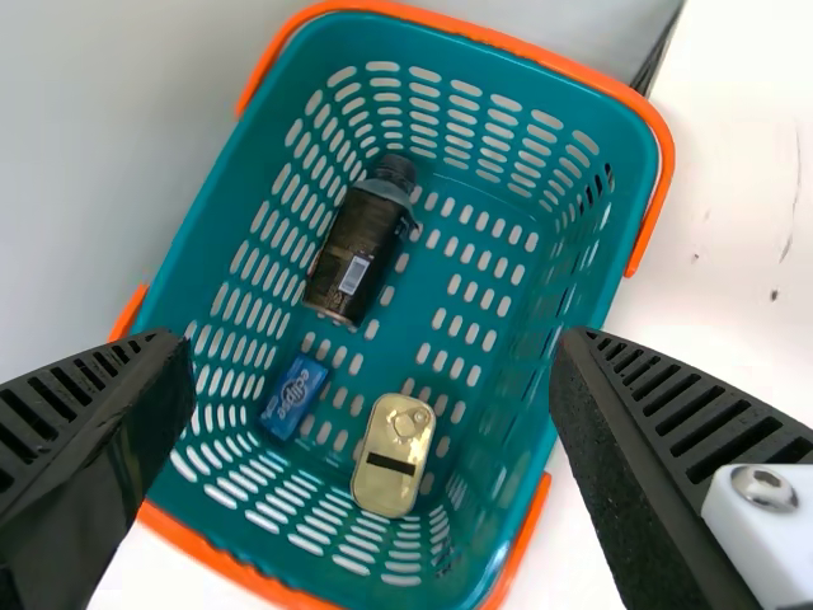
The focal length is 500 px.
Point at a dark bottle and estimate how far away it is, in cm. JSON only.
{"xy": [361, 253], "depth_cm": 43.9}
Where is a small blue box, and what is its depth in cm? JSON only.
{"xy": [292, 395], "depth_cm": 46.5}
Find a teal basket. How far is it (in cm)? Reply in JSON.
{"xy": [469, 34], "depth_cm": 33.8}
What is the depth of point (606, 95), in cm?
32.5
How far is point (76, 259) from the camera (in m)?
0.394
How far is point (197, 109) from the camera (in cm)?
41.2
